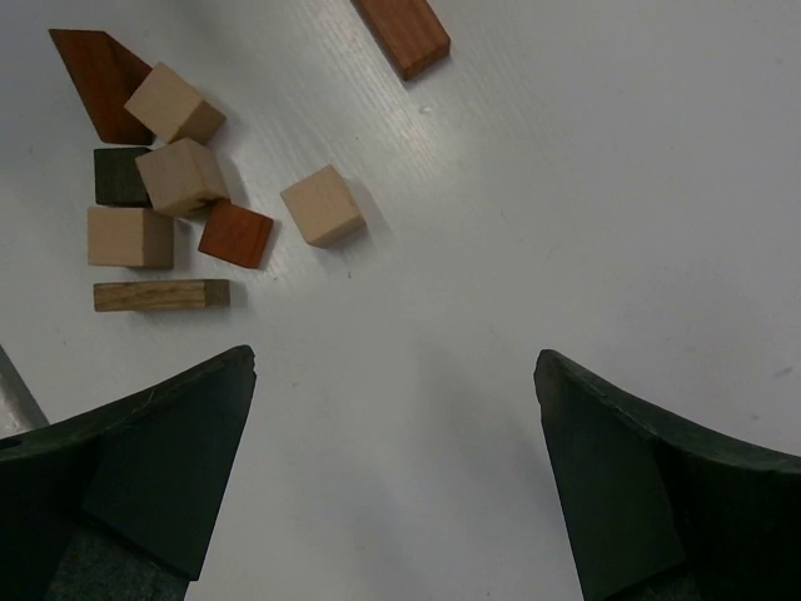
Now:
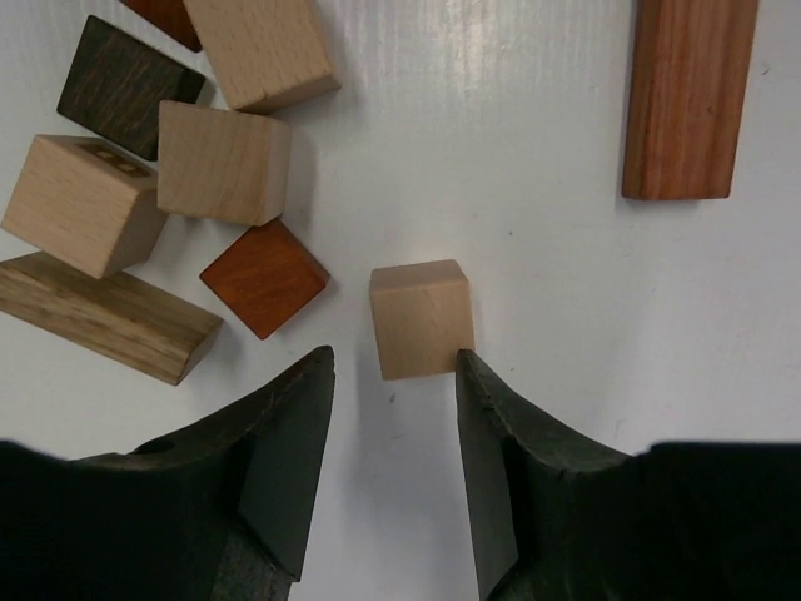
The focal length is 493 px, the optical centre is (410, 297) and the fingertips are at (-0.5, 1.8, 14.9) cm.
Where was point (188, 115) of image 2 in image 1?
[149, 158]
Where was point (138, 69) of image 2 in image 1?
[125, 160]
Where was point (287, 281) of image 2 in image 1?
[243, 224]
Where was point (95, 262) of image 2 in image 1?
[138, 257]
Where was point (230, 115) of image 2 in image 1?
[168, 146]
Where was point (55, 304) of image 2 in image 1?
[127, 292]
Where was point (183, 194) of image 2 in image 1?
[164, 197]
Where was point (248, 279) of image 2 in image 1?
[223, 235]
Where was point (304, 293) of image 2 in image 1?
[256, 227]
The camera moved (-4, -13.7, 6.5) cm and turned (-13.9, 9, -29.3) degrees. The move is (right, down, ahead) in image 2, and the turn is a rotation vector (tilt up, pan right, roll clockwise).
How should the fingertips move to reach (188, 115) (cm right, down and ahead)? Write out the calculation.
Match in image 1: (149, 158)
Lens distortion: small
With the camera's turn undone = (149, 158) rotated by (13.9, -9, 29.3) degrees = (161, -169)
Parallax in y = -169 − 115 = -284 px
Pixels from centre = -169 − 297 = -466 px
Depth = (focal length × move down − pixels from centre × move ahead) ÷ parallax = (493 × (-13.7) − (-466) × 6.5) ÷ (-284) = (-6754.1 − (-3029)) ÷ (-284) = -3725.1 ÷ (-284) = 13.1 cm
Right of the camera = (x − centre x) × depth ÷ focal length = (188 − 410) × 13.1 ÷ 493 = -5.9 cm
Down from the camera = (y − centre y) × depth ÷ focal length = (115 − 297) × 13.1 ÷ 493 = -4.8 cm
From the fingertips = (right, down, depth) − fingertips = (-5.9, -4.8, 13.1) − (-0.5, 1.8, 14.9) = (-5.4, -6.6, -1.8) cm
Between the fingers? no
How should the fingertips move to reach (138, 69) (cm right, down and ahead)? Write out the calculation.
Match in image 1: (125, 160)
Lens distortion: small
With the camera's turn undone = (125, 160) rotated by (13.9, -9, 29.3) degrees = (130, -186)
Parallax in y = -186 − 69 = -255 px
Pixels from centre = -186 − 297 = -483 px
Depth = (focal length × move down − pixels from centre × move ahead) ÷ parallax = (493 × (-13.7) − (-483) × 6.5) ÷ (-255) = (-6754.1 − (-3139.5)) ÷ (-255) = -3614.6 ÷ (-255) = 14.2 cm
Right of the camera ≈ -8.0 cm
Down from the camera ≈ -6.7 cm
From the fingertips = (right, down, depth) − fingertips = (-8.0, -6.7, 14.2) − (-0.5, 1.8, 14.9) = (-7.5, -8.5, -0.7) cm
Between the fingers? no
